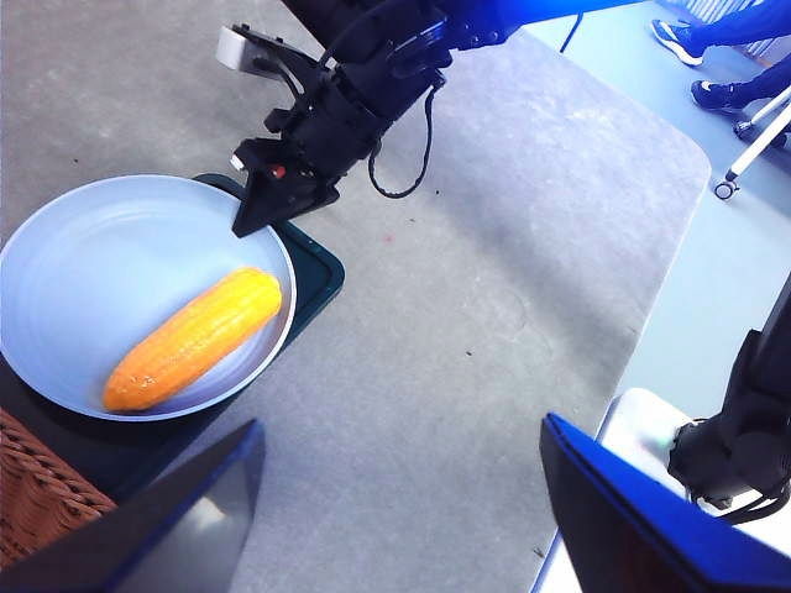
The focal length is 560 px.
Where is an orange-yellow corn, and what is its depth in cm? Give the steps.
Pixel: (199, 337)
Opposite edges: (105, 408), (275, 278)
Span in pixels = √((275 - 105)² + (408 - 278)²) = 214 px
True span ≈ 14.6 cm
Depth = focal length · true span / span in pixels = 560 · 14.6 / 214 = 38.2 cm
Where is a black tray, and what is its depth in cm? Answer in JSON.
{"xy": [315, 264], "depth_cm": 49.8}
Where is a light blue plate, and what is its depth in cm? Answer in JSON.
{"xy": [87, 246], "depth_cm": 44.5}
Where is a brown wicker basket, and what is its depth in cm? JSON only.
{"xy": [31, 493], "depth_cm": 30.4}
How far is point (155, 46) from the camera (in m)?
0.602
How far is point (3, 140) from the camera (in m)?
0.486
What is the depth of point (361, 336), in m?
0.477
